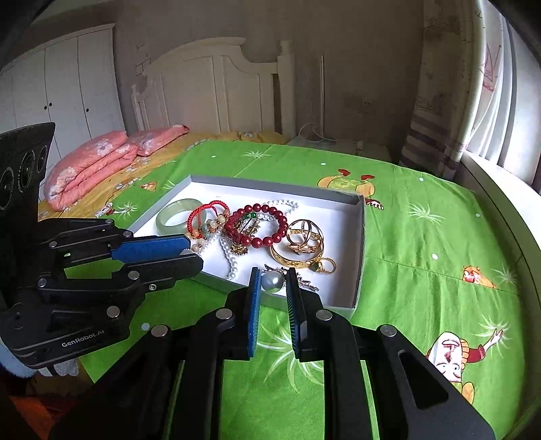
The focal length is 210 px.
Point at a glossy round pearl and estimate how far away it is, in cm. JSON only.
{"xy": [271, 280], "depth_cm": 12.8}
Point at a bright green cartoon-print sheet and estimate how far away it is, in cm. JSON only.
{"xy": [431, 239], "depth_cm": 23.0}
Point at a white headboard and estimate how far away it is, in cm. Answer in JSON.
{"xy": [203, 86], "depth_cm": 111.5}
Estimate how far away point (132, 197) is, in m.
0.377
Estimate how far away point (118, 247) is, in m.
0.116
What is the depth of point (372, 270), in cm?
20.6
